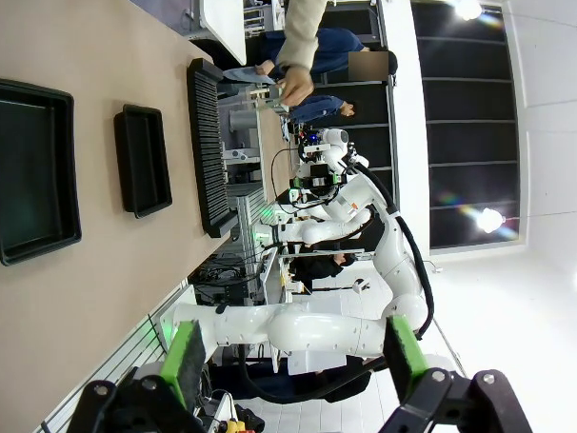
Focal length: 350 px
Tell me if the spot at x=14, y=192 is nearer to the camera than 0.55 meters. Answer yes or no.
=> yes
Straight-line distance, the spot at x=536, y=166 to the spot at x=14, y=192? [meters]
=> It comes to 5.84 meters.
If I'm looking through this camera, how far away is the spot at x=536, y=166? [meters]
=> That's 4.33 meters.
How far away does the spot at x=505, y=237 sit from the point where this was shot? [meters]
=> The depth is 5.14 meters.
how far away is the spot at x=266, y=212 from the camera in this shot
[meters]
=> Approximately 2.29 meters.
Check: the spot at x=133, y=74 nearer than 0.2 meters to camera? Answer yes or no.
=> no
Measure how far the spot at x=347, y=14 and the spot at x=133, y=74 are from each other. [meters]
=> It comes to 5.19 meters.
